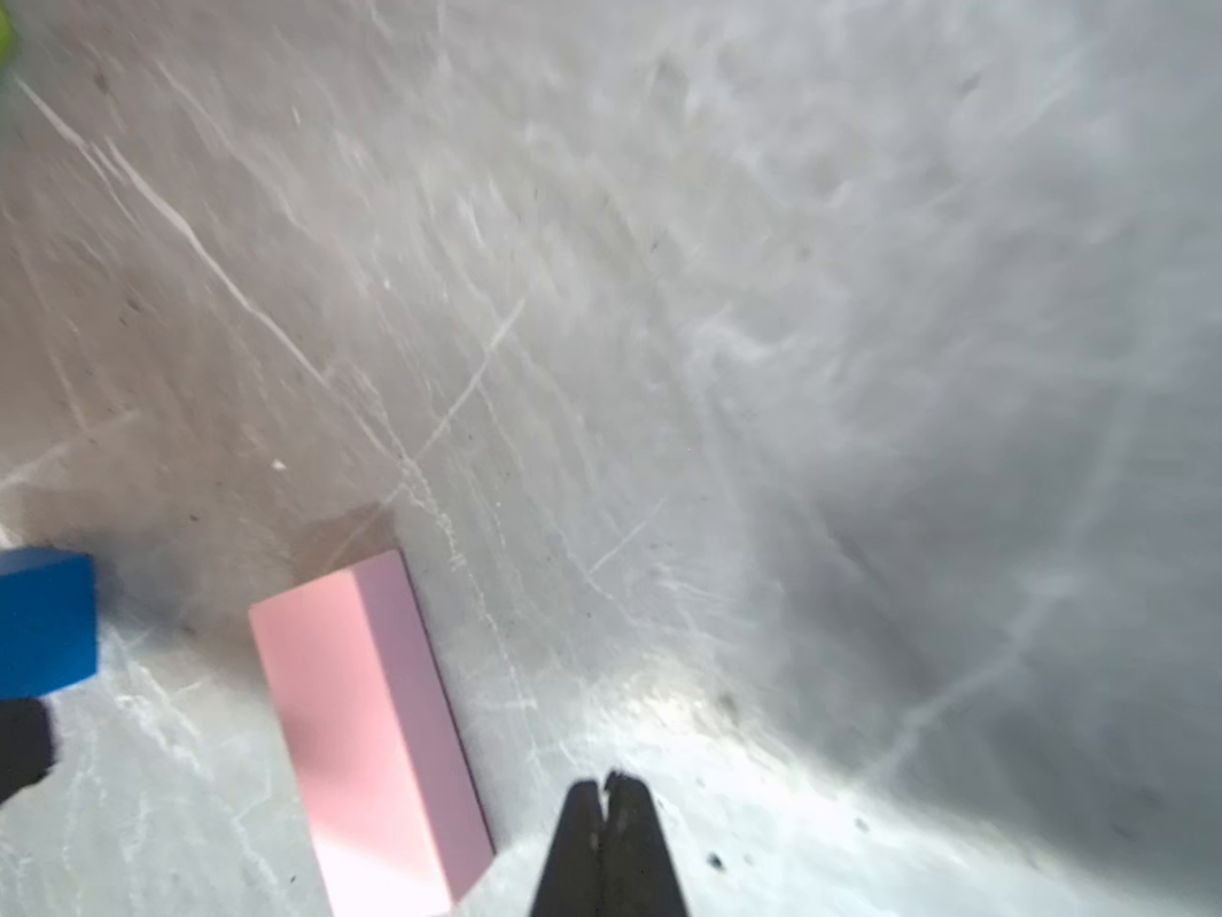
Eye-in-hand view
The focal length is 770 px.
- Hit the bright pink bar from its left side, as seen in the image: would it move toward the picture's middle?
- Yes
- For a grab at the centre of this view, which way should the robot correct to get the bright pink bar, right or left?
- Left
